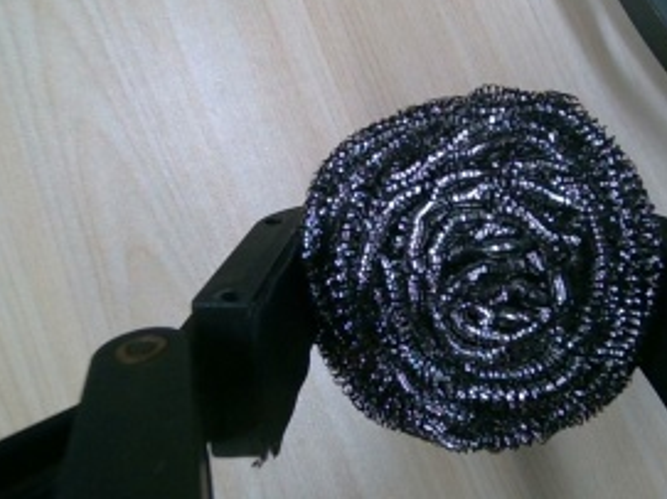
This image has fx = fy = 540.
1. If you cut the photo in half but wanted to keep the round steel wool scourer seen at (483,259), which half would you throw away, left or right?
left
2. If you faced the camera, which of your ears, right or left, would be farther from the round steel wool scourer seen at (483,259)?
right
